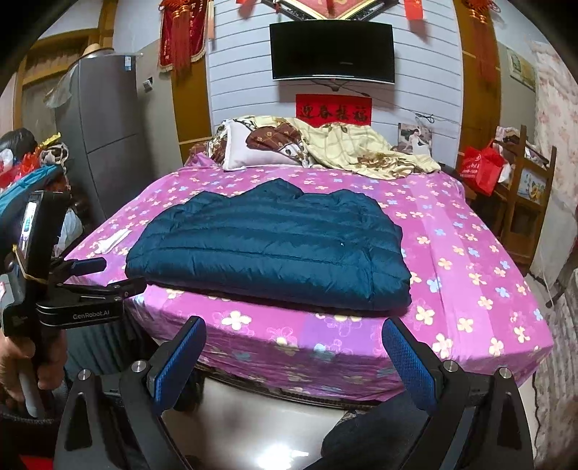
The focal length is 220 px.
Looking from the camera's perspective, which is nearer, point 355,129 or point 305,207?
point 305,207

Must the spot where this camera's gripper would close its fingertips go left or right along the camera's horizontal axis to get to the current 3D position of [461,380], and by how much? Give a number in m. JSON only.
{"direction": "right", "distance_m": 0.064}

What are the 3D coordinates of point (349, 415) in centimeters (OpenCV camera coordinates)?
(16.5, 44.8, 50.0)

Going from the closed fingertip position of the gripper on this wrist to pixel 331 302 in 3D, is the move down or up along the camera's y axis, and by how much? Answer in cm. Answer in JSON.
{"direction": "down", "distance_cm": 3.1}

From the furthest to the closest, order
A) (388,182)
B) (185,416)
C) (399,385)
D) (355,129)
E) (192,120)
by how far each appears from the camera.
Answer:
(192,120)
(355,129)
(388,182)
(185,416)
(399,385)

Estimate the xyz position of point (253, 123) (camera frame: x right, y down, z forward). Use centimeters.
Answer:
(-20.1, -70.1, 100.6)

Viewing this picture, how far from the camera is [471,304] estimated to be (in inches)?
12.69

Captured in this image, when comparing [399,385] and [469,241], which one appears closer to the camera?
[399,385]

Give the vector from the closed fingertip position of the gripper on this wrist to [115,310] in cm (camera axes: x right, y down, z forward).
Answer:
(-15.9, 1.2, 2.1)

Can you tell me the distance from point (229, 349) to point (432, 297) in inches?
15.20

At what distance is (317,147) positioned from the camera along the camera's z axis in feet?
3.702

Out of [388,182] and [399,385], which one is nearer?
[399,385]

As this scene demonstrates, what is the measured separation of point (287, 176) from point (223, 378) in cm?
82.1

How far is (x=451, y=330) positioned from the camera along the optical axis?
0.291m

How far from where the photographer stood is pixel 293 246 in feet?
1.137

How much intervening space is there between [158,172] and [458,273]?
218.9 cm

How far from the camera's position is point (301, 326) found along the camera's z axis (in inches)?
13.23

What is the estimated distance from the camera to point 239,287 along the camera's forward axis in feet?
1.137

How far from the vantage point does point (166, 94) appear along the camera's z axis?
120.9 cm

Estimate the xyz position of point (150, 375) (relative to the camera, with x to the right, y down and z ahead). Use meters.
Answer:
(-0.054, 0.045, 0.064)

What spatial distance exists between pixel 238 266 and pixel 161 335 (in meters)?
0.285

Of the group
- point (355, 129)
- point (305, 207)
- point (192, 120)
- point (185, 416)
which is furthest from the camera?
point (192, 120)

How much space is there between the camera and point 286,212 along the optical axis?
0.432 metres

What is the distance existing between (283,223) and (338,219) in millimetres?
113

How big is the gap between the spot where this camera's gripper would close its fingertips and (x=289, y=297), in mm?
206

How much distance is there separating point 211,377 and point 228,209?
0.611m

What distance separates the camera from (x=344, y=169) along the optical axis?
3.108 ft
